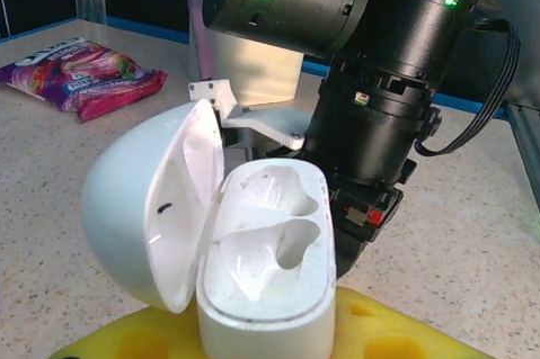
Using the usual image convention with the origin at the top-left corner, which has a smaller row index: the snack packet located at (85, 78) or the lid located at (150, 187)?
the snack packet
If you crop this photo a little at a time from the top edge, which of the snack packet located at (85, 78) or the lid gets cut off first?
the snack packet
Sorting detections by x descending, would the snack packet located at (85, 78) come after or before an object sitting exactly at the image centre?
after
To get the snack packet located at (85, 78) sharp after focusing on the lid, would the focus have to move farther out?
yes
